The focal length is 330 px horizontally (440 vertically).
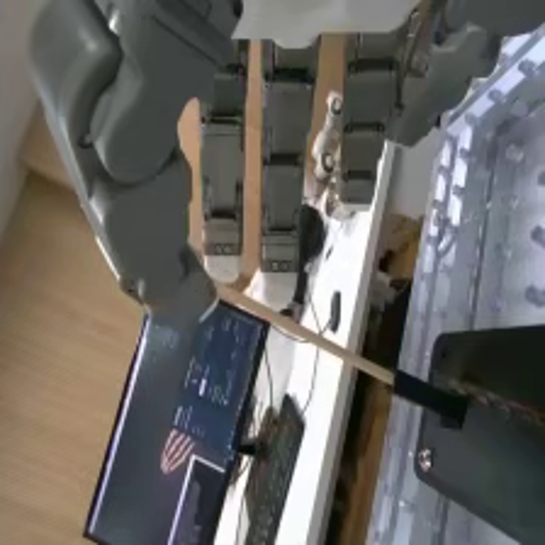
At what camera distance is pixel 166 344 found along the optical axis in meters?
0.89

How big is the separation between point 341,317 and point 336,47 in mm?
3043

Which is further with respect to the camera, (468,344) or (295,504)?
(295,504)

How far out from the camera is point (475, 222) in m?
0.24

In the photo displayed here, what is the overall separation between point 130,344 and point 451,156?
259.9 cm

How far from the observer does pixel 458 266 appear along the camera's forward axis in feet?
0.80

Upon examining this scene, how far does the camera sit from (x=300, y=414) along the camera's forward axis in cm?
67.9

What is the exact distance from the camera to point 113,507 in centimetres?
85.2

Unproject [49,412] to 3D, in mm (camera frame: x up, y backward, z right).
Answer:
(-757, -2349, -1608)

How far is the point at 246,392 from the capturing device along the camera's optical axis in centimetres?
87.3

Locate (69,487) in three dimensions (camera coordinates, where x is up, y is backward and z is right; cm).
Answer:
(-113.7, -229.9, -143.8)

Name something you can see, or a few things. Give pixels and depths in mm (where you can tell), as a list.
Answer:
- black bracket [478, 456]: 164 mm
- chopstick [310, 336]

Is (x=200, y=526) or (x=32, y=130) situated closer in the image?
(x=200, y=526)

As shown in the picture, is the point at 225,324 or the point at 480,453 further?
the point at 225,324

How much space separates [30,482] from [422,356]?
2.89 m

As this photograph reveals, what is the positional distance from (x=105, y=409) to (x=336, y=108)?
2446 mm

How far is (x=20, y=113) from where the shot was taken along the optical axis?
226.8 cm

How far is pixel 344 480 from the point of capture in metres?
1.69
